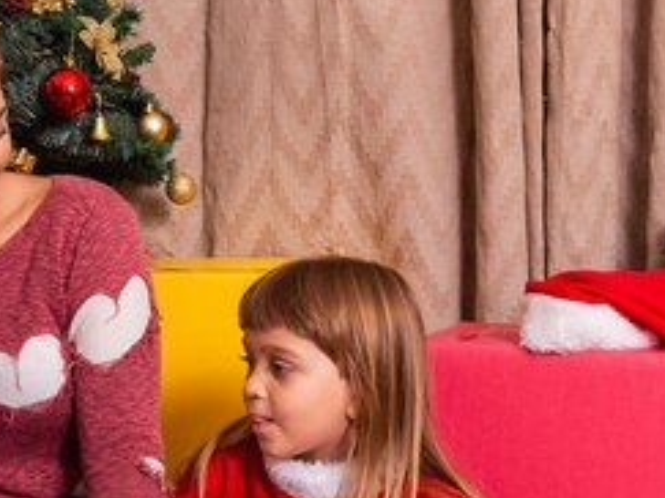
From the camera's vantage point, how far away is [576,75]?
90.2 inches

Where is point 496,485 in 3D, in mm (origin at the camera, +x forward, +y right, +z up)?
(1914, 174, -251)

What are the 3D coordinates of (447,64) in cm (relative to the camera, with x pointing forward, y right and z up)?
(243, 15, 24)

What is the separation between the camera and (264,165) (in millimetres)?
2517

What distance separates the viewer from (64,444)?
166 cm

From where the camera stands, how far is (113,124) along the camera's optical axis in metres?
2.32

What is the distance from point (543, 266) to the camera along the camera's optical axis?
234cm

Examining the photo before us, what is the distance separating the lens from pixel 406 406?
166cm

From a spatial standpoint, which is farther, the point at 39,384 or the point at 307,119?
the point at 307,119

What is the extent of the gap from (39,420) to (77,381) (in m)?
0.06

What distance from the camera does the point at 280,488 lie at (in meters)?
1.70

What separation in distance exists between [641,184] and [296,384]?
0.85 metres

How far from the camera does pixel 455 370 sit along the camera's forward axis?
1.93 meters

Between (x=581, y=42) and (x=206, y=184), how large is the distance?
59 cm

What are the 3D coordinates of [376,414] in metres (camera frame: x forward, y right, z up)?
(1.66, 0.04, -0.15)

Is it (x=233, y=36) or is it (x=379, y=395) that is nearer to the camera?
(x=379, y=395)

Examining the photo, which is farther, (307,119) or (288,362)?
(307,119)

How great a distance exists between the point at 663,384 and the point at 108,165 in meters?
0.88

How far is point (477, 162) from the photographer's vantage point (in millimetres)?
2345

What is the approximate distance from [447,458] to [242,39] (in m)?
0.98

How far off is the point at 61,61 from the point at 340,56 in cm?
39
